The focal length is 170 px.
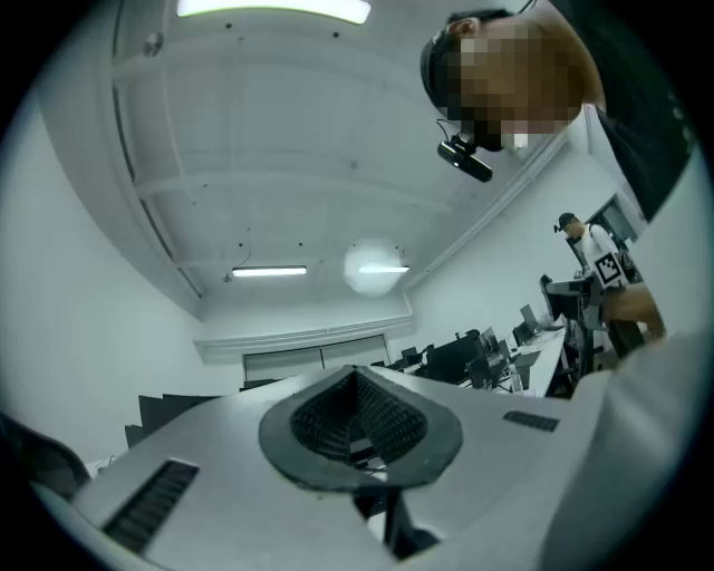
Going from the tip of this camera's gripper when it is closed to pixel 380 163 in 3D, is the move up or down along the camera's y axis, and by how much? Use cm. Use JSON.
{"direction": "up", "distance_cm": 171.7}

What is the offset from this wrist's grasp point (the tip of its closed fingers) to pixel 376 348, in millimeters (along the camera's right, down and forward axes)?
(518, 1681, 4264)

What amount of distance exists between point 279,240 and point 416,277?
3.308 metres

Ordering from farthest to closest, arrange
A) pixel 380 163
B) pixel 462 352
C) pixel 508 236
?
pixel 508 236
pixel 380 163
pixel 462 352

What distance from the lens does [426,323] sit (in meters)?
4.314

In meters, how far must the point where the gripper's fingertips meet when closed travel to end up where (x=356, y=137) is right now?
2.384

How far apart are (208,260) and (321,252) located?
87.61 inches

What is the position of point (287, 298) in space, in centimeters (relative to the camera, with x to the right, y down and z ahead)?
(-165.2, 32.5, 380.9)

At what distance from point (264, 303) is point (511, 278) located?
5.116 metres

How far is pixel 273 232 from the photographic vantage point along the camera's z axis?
8.388 ft

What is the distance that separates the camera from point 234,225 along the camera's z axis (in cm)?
219.2

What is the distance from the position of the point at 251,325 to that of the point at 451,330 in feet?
15.003

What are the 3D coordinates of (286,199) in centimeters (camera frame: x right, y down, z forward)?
(-100.2, -121.2, 212.9)

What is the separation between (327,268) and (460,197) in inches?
125.33

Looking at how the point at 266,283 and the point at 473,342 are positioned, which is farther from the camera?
the point at 266,283

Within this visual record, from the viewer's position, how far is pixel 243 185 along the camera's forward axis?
1741 millimetres

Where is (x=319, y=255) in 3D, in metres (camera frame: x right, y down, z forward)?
(-0.766, -0.589, 3.369)

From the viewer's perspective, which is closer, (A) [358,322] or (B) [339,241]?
(B) [339,241]

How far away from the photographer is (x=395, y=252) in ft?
12.936

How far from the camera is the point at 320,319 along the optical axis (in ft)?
12.682

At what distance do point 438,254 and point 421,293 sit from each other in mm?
1264

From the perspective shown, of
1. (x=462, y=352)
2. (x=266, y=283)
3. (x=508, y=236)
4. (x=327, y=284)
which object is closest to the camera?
(x=462, y=352)

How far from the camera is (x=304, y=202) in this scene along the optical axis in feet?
7.411

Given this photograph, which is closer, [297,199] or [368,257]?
[297,199]

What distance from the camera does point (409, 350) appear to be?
13.883ft

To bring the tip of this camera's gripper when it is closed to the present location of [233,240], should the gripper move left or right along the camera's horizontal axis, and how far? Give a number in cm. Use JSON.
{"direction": "left", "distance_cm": 207.2}

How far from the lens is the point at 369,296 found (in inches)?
179.10
